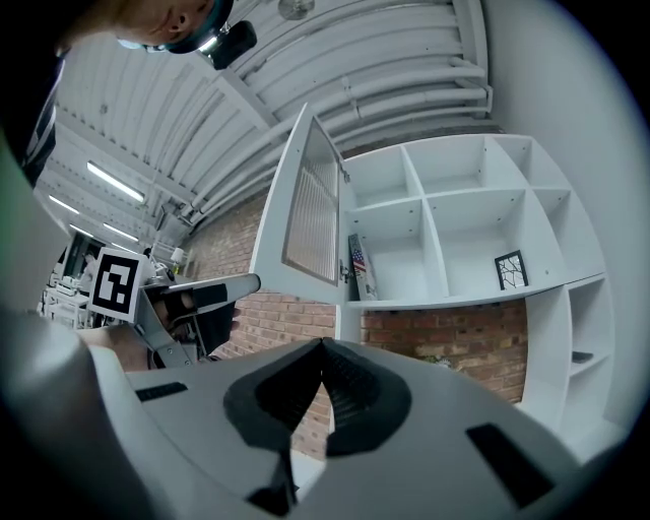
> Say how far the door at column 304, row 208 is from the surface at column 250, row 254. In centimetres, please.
around 107.9 centimetres
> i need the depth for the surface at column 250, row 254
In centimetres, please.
around 121.9 centimetres
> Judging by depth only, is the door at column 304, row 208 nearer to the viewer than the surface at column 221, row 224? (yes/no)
yes
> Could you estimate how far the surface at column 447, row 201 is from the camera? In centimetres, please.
around 39.9 centimetres
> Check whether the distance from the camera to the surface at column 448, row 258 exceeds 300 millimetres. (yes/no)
yes
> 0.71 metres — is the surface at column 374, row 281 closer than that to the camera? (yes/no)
yes
